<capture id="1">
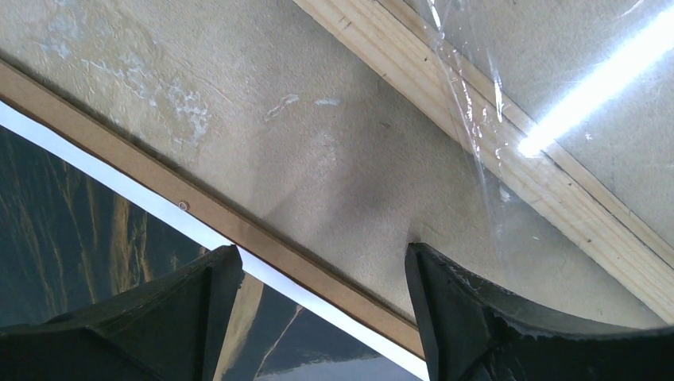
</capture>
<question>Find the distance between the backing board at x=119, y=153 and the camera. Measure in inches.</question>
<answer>6.0</answer>
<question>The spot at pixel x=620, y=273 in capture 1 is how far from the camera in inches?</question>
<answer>5.5</answer>
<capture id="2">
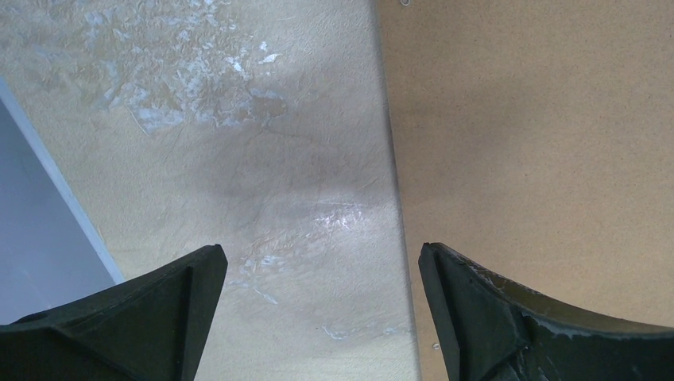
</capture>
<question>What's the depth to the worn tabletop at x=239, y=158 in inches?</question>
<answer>6.7</answer>
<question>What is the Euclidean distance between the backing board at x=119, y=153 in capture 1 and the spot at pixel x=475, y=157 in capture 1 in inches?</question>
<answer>6.0</answer>
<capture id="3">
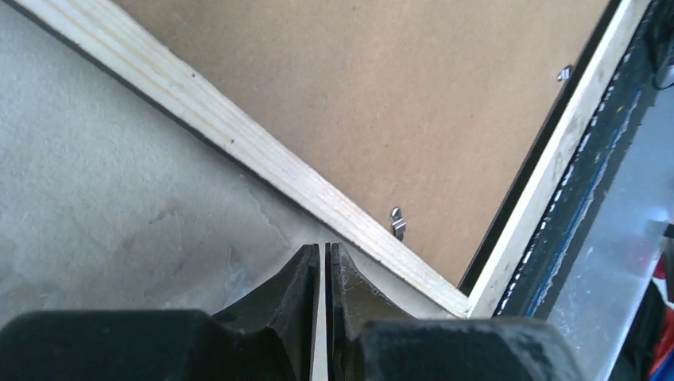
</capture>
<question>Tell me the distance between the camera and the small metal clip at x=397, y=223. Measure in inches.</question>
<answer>7.5</answer>
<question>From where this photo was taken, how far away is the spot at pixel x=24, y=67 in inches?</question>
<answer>3.7</answer>
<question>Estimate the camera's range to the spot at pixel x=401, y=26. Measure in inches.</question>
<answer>6.4</answer>
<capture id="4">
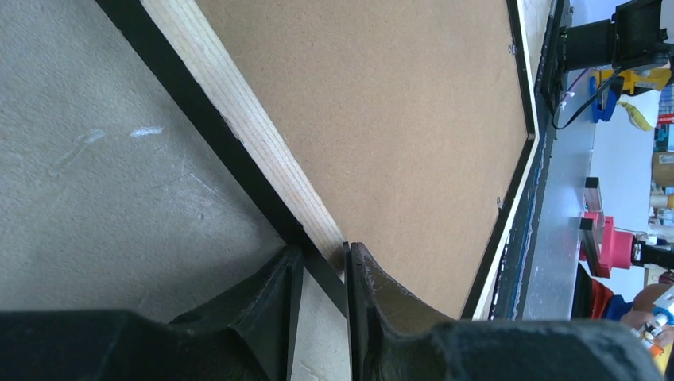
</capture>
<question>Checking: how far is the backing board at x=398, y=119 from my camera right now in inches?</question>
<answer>7.7</answer>
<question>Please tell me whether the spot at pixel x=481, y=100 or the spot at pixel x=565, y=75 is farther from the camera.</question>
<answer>spot at pixel x=565, y=75</answer>
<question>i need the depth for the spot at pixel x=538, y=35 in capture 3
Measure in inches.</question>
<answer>9.2</answer>
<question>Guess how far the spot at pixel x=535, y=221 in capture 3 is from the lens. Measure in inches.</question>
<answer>12.7</answer>
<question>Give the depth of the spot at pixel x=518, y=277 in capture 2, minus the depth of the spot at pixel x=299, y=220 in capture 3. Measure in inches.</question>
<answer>1.5</answer>
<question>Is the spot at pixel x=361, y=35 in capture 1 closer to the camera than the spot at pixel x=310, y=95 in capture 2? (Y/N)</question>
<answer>Y</answer>
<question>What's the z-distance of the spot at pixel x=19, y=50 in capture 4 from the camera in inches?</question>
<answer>3.2</answer>
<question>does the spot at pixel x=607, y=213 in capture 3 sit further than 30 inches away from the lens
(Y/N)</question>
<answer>N</answer>
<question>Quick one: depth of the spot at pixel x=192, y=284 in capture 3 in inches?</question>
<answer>5.4</answer>
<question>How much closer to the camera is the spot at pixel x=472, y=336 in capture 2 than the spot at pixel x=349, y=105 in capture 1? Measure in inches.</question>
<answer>1.0</answer>
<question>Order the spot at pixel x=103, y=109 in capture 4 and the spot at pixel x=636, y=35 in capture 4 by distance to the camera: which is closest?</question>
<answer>spot at pixel x=103, y=109 in capture 4</answer>
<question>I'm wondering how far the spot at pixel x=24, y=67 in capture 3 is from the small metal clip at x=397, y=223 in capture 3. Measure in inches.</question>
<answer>6.3</answer>
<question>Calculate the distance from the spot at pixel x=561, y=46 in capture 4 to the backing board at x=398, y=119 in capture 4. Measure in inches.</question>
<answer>17.6</answer>
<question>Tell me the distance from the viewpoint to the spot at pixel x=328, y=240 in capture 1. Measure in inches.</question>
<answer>6.2</answer>
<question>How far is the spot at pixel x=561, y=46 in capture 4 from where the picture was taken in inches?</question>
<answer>19.4</answer>
